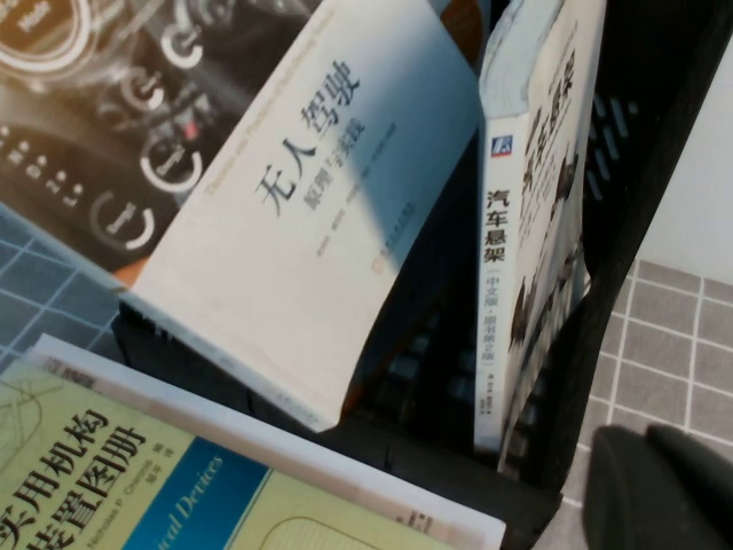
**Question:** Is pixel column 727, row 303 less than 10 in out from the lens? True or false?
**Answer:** false

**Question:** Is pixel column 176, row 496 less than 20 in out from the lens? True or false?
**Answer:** true

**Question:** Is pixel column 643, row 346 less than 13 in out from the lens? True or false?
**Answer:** false

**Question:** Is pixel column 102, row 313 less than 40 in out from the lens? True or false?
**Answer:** true

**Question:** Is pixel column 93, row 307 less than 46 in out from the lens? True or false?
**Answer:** true

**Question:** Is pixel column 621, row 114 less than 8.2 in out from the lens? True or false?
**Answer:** false

